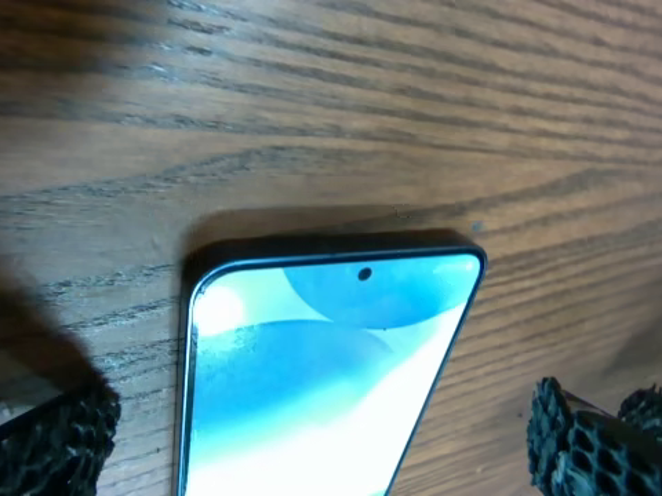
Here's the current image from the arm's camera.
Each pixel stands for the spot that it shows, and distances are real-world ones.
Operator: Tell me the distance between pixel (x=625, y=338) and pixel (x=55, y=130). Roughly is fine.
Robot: About 9 inches.
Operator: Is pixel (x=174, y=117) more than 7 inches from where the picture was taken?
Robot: No.
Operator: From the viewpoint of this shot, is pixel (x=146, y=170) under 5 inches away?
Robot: Yes.
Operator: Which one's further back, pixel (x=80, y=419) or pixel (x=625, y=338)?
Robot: Pixel (x=625, y=338).
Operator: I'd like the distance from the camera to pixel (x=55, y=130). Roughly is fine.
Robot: About 3 inches.
